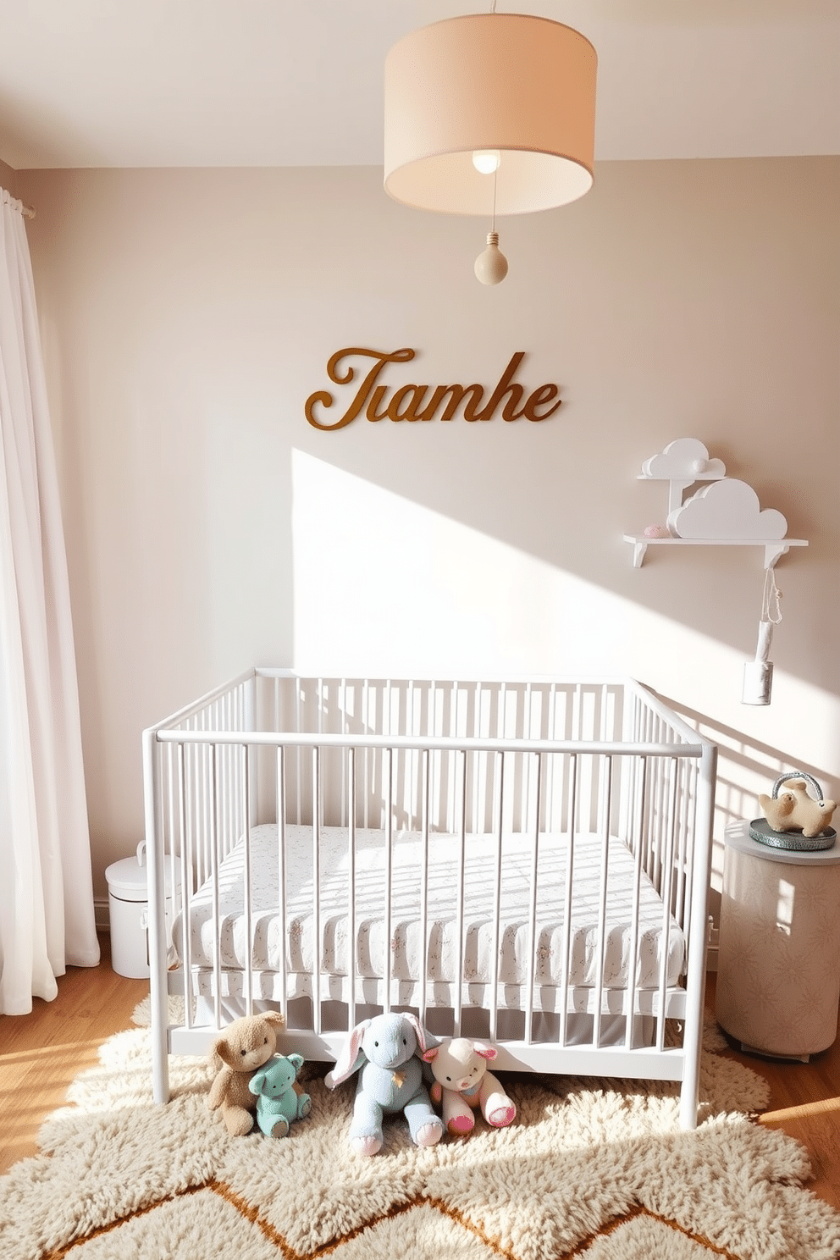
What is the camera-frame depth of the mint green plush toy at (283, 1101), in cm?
203.5
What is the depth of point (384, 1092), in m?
2.021
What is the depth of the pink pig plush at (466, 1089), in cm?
205.1
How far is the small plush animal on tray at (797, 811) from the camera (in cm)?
237.5
